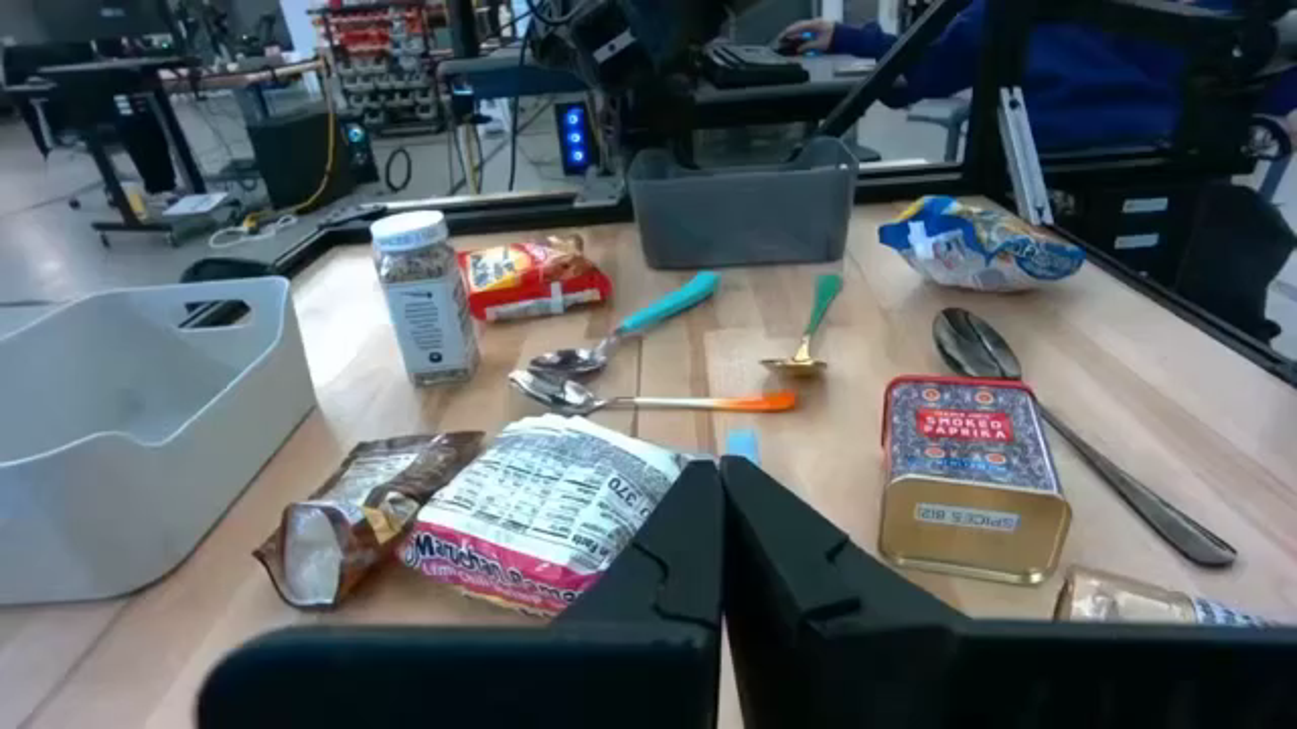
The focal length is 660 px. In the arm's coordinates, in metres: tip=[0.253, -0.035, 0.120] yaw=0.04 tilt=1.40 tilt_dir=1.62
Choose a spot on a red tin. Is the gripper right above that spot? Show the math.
Red tin: pixel (973, 472)
Going straight down, the gripper lands: below the image
Offset right in the image ≈ 0.105 m
Offset up in the image ≈ 0.112 m
Image right, in the arm's axes = (cos(yaw), sin(yaw)) = (cos(0.04), sin(0.04)) = (0.999, 0.040)
Image up, in the arm's axes = (-sin(yaw), cos(yaw)) = (-0.040, 0.999)
Move = offset right · image right + offset up · image up = 0.105 · (0.999, 0.040) + 0.112 · (-0.040, 0.999) = (0.100, 0.116) m
Goal = tip + move = (0.253, -0.035) + (0.100, 0.116) = (0.353, 0.081) m
Length of the move = √(0.100² + 0.116²) = 0.153 m
Lined up (within 0.02 m)? 0.153 ≥ 0.02, so no
